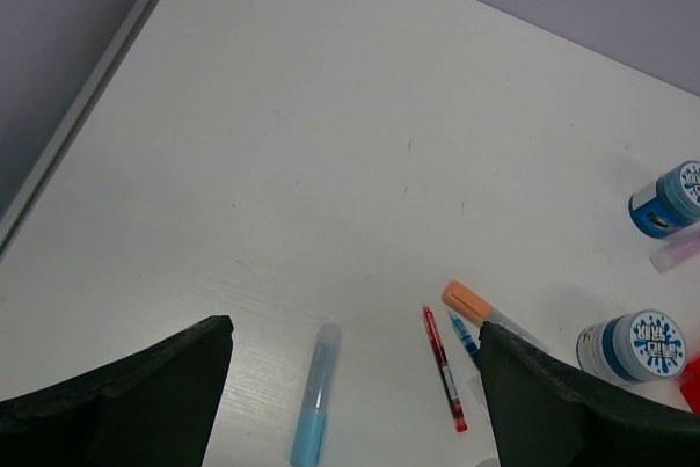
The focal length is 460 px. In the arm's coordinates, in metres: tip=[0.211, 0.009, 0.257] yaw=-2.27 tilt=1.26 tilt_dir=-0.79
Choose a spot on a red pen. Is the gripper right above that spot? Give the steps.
Red pen: pixel (431, 327)
Going straight down, the gripper lands at: (286, 403)
Offset right in the picture ~ 0.128 m
Offset up in the picture ~ 0.072 m
Picture right, in the arm's axes = (cos(yaw), sin(yaw)) = (cos(-2.27), sin(-2.27)) = (-0.644, -0.765)
Picture up, in the arm's axes = (-sin(yaw), cos(yaw)) = (0.765, -0.644)
Move = offset right * picture right + offset up * picture up = 0.128 * (-0.644, -0.765) + 0.072 * (0.765, -0.644) = (-0.027, -0.144) m
Target = tip + move = (0.211, 0.009) + (-0.027, -0.144) = (0.184, -0.135) m
Length of the move = sqrt((-0.027)**2 + (-0.144)**2) = 0.147 m
Lined up (within 0.02 m)? 0.147 >= 0.02, so no
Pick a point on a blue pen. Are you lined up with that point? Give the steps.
Blue pen: pixel (313, 418)
Going straight down, the gripper lands at: (286, 403)
Offset right in the picture ~ 0.021 m
Offset up in the picture ~ -0.012 m
Picture right, in the arm's axes = (cos(yaw), sin(yaw)) = (cos(-2.27), sin(-2.27)) = (-0.644, -0.765)
Picture up, in the arm's axes = (-sin(yaw), cos(yaw)) = (0.765, -0.644)
Move = offset right * picture right + offset up * picture up = 0.021 * (-0.644, -0.765) + (-0.012) * (0.765, -0.644) = (-0.023, -0.008) m
Target = tip + move = (0.211, 0.009) + (-0.023, -0.008) = (0.188, 0.001) m
Length of the move = sqrt((-0.023)**2 + (-0.008)**2) = 0.024 m
Lined up (within 0.02 m)? 0.024 >= 0.02, so no
